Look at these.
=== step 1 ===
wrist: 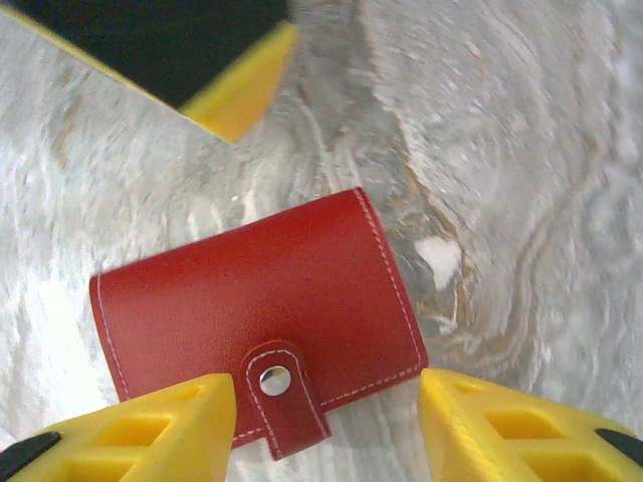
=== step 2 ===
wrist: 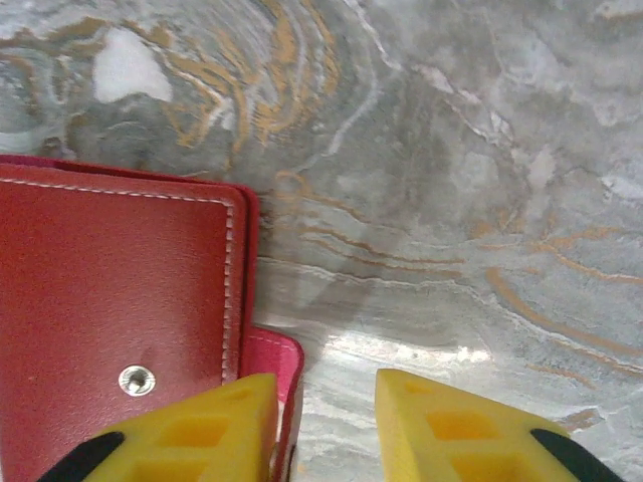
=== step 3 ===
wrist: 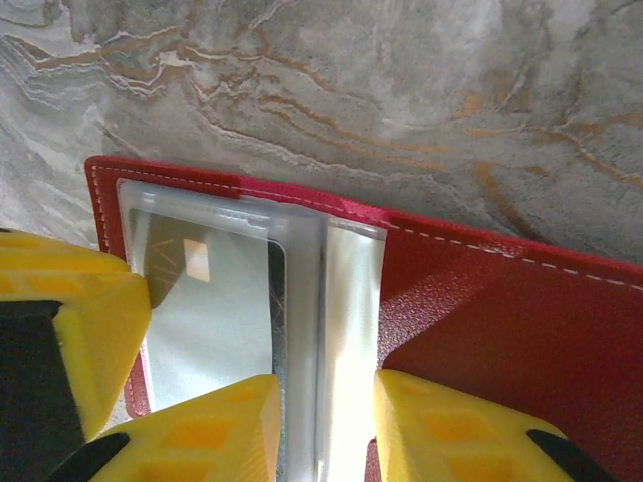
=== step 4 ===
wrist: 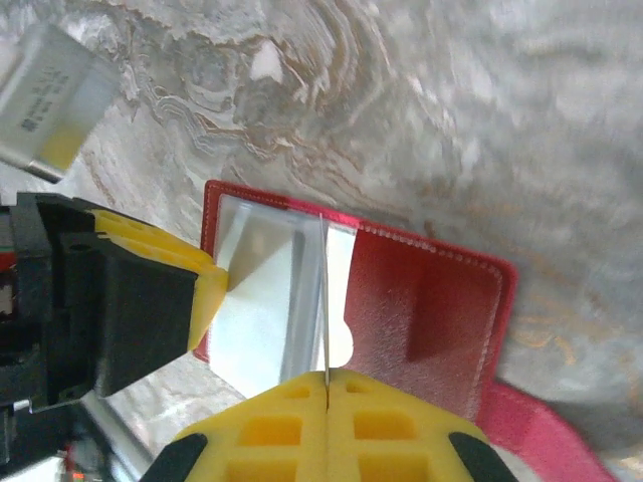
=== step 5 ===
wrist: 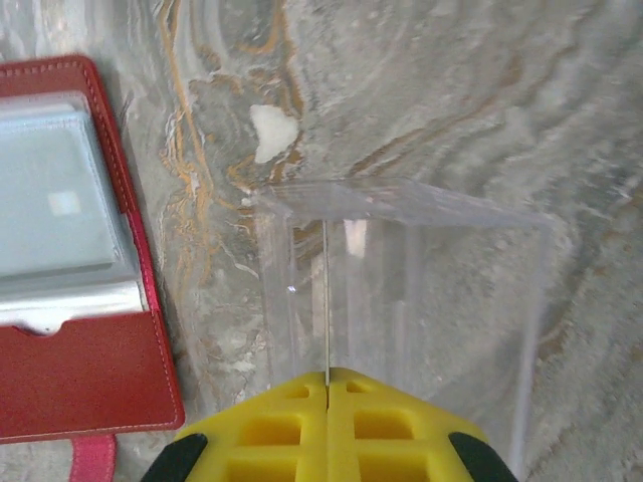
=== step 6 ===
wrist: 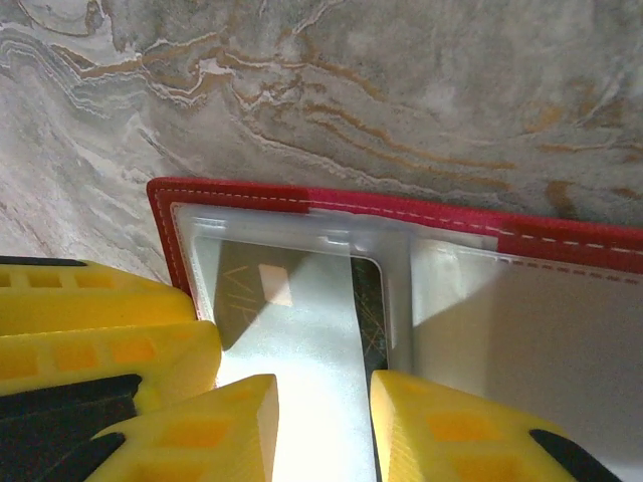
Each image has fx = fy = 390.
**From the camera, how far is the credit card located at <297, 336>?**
10.5 cm

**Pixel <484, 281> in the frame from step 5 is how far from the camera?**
16.7 cm

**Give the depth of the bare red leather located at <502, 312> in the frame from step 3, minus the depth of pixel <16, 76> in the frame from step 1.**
-9.8 cm

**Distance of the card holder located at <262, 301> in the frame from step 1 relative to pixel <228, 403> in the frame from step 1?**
5.0 cm

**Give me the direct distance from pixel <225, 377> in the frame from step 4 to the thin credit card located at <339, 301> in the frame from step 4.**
9.6 cm

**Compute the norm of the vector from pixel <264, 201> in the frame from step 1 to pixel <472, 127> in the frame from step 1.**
10.0 cm

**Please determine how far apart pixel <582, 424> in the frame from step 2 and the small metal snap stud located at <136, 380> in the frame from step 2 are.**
12.1 cm

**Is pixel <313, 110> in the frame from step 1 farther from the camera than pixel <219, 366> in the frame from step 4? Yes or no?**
no

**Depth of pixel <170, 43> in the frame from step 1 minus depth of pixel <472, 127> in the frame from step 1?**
-10.1 cm

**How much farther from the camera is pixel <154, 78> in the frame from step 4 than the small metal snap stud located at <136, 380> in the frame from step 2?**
13.7 cm

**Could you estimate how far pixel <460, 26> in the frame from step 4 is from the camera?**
12.3 cm

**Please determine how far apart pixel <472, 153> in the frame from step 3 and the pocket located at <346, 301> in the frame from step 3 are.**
4.3 cm

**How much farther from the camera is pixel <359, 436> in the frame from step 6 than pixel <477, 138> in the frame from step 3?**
3.8 cm

